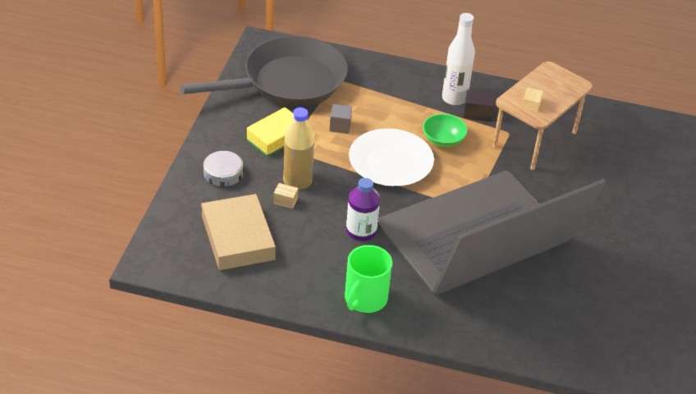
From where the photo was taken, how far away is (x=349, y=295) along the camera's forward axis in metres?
2.375

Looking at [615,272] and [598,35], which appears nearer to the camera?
[615,272]

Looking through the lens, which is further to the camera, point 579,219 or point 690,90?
point 690,90

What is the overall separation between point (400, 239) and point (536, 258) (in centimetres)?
28.5

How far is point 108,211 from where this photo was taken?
382.1cm

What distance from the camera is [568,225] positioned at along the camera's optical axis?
8.320 feet

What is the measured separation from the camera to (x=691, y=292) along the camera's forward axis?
2531mm

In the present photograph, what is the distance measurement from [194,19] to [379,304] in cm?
237.2

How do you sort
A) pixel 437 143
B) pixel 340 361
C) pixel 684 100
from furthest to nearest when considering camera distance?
pixel 684 100, pixel 340 361, pixel 437 143

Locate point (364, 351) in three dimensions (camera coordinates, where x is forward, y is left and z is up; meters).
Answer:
(3.481, -0.045, -0.433)

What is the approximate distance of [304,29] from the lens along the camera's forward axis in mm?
4552

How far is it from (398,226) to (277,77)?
0.561 meters

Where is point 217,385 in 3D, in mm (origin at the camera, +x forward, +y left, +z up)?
(3368, 355, -510)

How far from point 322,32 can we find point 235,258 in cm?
218.1

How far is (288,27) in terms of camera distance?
4553mm

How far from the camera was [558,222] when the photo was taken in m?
2.491

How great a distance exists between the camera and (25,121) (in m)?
4.097
